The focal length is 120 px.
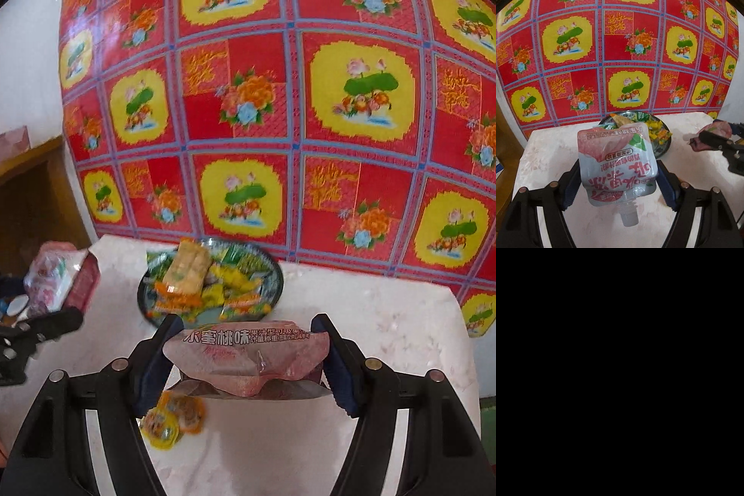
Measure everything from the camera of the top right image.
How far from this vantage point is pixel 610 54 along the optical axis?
0.232 m

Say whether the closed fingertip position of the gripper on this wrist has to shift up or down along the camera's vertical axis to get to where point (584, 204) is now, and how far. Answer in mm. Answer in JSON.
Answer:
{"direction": "down", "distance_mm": 89}

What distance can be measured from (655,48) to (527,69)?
32.0 centimetres

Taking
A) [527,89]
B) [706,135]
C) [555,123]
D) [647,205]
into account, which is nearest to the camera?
[706,135]

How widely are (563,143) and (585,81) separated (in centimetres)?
15.9

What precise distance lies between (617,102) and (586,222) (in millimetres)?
289

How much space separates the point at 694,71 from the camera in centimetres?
28.8

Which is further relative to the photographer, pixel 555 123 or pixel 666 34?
pixel 555 123

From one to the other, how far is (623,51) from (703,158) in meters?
0.319

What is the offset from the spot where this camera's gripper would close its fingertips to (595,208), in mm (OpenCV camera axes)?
(-37, 92, 20)

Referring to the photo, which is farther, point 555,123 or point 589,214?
point 555,123

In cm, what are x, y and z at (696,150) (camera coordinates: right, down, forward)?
(12.1, 4.0, 15.2)

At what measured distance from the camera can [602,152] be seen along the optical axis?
0.315 ft

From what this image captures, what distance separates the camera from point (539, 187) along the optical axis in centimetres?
16.1

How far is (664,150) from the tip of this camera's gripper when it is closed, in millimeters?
137

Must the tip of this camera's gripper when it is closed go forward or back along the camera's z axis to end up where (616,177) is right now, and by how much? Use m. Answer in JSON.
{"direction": "back", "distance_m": 0.039}

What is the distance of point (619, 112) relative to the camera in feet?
1.078

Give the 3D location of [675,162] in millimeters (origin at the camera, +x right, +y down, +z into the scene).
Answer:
(119, 80, 220)

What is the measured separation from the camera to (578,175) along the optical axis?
90 millimetres

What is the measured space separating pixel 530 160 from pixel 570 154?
107mm

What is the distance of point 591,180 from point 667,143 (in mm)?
199

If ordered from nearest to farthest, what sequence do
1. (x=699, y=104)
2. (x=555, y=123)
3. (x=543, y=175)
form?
1. (x=543, y=175)
2. (x=555, y=123)
3. (x=699, y=104)

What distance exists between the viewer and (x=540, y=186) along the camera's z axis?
0.533 ft

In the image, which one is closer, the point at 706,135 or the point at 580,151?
the point at 580,151

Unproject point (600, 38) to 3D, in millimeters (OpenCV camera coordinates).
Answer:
(-41, -188, 201)

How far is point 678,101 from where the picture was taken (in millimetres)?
353

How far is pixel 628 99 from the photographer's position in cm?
31.8
